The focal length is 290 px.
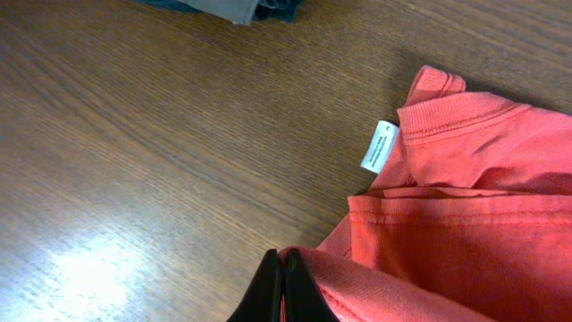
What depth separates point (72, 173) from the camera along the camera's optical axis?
8.82 inches

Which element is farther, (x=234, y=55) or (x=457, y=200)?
(x=234, y=55)

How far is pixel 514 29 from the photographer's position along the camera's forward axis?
18.1 centimetres

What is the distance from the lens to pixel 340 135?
0.193m

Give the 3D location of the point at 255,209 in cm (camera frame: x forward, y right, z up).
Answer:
(19.9, -2.2, -3.3)

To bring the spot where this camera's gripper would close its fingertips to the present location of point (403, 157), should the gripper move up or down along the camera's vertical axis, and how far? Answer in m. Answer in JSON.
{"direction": "up", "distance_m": 0.036}

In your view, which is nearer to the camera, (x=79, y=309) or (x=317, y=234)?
(x=317, y=234)

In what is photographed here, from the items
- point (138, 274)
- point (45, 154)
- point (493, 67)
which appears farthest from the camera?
point (45, 154)

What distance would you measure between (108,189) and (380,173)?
197 millimetres

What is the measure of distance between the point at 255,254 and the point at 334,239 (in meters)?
0.055

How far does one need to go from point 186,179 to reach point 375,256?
13.7 centimetres

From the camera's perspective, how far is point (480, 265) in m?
0.161

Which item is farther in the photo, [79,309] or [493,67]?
[79,309]

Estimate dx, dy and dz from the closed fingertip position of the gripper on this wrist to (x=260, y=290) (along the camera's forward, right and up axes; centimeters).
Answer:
(-2.9, -0.5, 0.4)

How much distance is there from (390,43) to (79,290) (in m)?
0.286

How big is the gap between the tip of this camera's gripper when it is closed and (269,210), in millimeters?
102

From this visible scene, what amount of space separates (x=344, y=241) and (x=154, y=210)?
0.136 m

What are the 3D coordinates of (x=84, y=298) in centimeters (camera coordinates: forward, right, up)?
(21.4, -15.1, -10.2)

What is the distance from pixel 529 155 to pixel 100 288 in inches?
11.62

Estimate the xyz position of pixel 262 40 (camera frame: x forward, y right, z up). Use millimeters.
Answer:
(207, -18, 87)

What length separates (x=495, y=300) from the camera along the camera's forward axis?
16.0 centimetres

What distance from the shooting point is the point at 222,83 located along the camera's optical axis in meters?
0.210

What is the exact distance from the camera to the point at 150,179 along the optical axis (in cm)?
21.3

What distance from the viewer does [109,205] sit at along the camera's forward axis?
21.7 cm

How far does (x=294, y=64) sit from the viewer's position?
0.663 ft

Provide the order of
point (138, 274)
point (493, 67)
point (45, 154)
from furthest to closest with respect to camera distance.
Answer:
point (45, 154)
point (138, 274)
point (493, 67)

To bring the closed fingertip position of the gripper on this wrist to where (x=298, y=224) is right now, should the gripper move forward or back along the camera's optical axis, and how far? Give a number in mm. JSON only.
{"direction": "forward", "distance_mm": 98}
